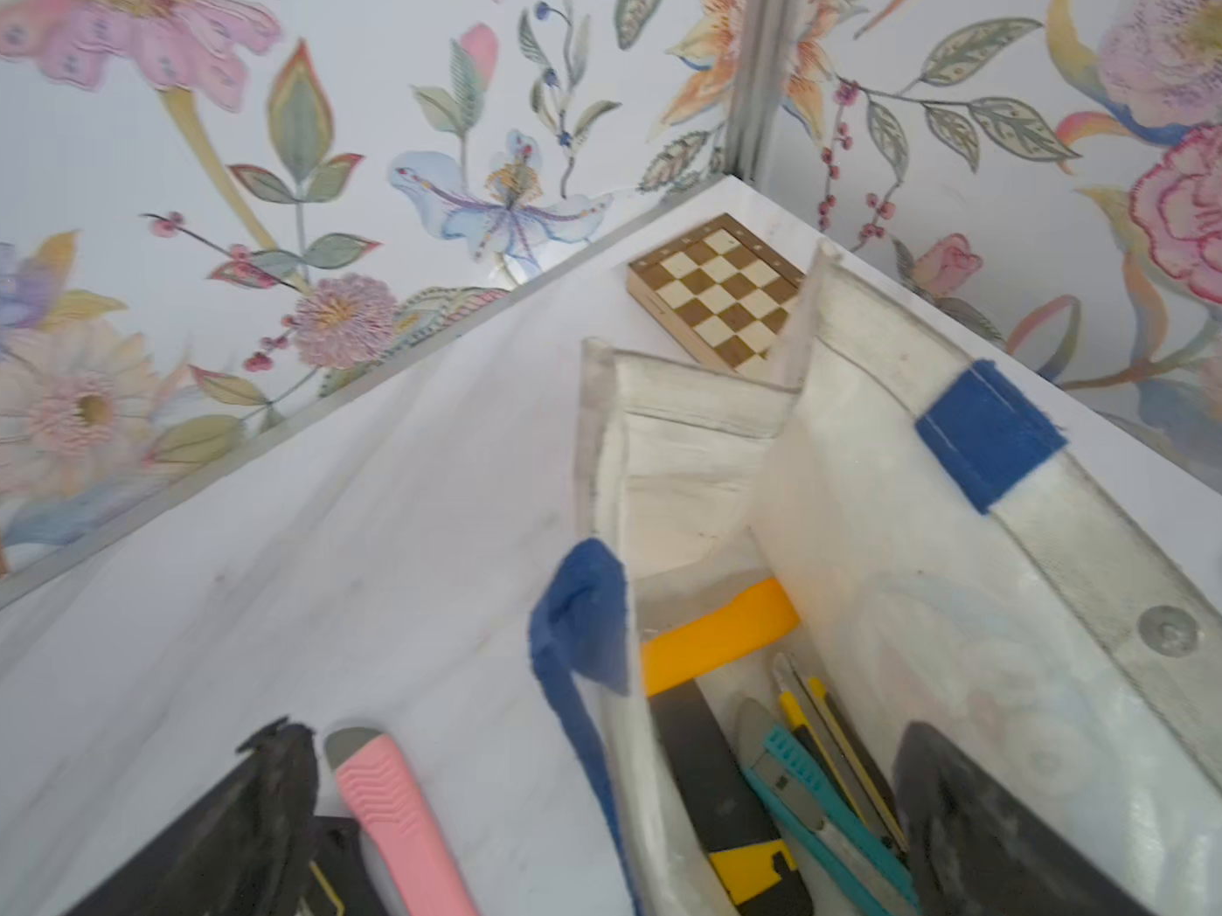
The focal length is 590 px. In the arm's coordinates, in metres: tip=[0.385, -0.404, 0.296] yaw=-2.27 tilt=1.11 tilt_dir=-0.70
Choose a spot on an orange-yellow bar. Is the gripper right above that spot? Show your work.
Orange-yellow bar: pixel (723, 634)
Going straight down, the gripper lands at: (607, 855)
Error right in the image ~ 0.070 m
Error up in the image ~ 0.100 m
Image right, in the arm's axes = (cos(yaw), sin(yaw)) = (cos(-2.27), sin(-2.27)) = (-0.644, -0.765)
Image up, in the arm's axes = (-sin(yaw), cos(yaw)) = (0.765, -0.644)
Move = error right * image right + error up * image up = 0.070 * (-0.644, -0.765) + 0.100 * (0.765, -0.644) = (0.031, -0.118) m
New position = tip + move = (0.385, -0.404) + (0.031, -0.118) = (0.416, -0.522) m
Length of the move = sqrt(0.031**2 + (-0.118)**2) = 0.122 m
Lined up (within 0.02 m)? 0.122 >= 0.02, so no
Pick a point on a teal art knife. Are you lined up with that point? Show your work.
Teal art knife: pixel (801, 778)
Going straight down, the gripper lands at: (607, 855)
Error right in the image ~ 0.107 m
Error up in the image ~ 0.031 m
Image right, in the arm's axes = (cos(yaw), sin(yaw)) = (cos(-2.27), sin(-2.27)) = (-0.644, -0.765)
Image up, in the arm's axes = (-sin(yaw), cos(yaw)) = (0.765, -0.644)
Move = error right * image right + error up * image up = 0.107 * (-0.644, -0.765) + 0.031 * (0.765, -0.644) = (-0.045, -0.102) m
New position = tip + move = (0.385, -0.404) + (-0.045, -0.102) = (0.340, -0.506) m
Length of the move = sqrt((-0.045)**2 + (-0.102)**2) = 0.111 m
Lined up (within 0.02 m)? 0.111 >= 0.02, so no
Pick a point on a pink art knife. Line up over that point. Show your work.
Pink art knife: pixel (404, 830)
Going straight down, the gripper lands at: (607, 855)
Error right in the image ~ -0.110 m
Error up in the image ~ 0.009 m
Image right, in the arm's axes = (cos(yaw), sin(yaw)) = (cos(-2.27), sin(-2.27)) = (-0.644, -0.765)
Image up, in the arm's axes = (-sin(yaw), cos(yaw)) = (0.765, -0.644)
Move = error right * image right + error up * image up = -0.110 * (-0.644, -0.765) + 0.009 * (0.765, -0.644) = (0.078, 0.078) m
New position = tip + move = (0.385, -0.404) + (0.078, 0.078) = (0.463, -0.326) m
Length of the move = sqrt(0.078**2 + 0.078**2) = 0.110 m
Lined up already (within 0.02 m)? 0.110 >= 0.02, so no
